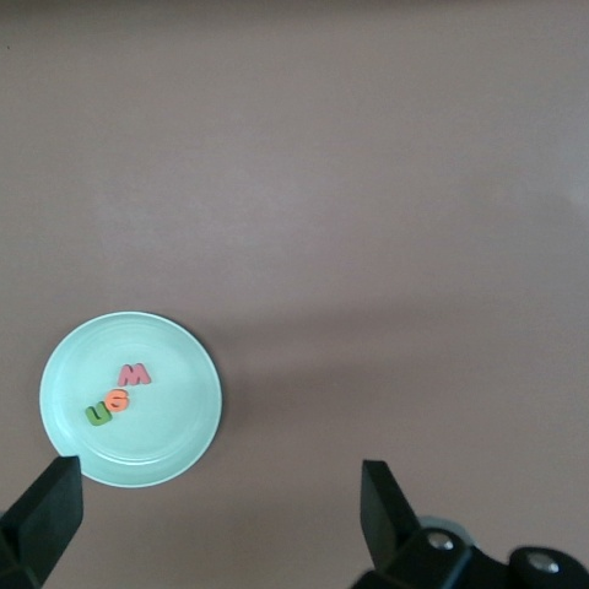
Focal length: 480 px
How far to the left or right of where the gripper is pointing is the blue plate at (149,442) in cm? A rough figure will do. Just the number. Count right as positive.
-11
Is the blue plate still farther away than 70cm along the line the tool tip is pointing?
Nope.
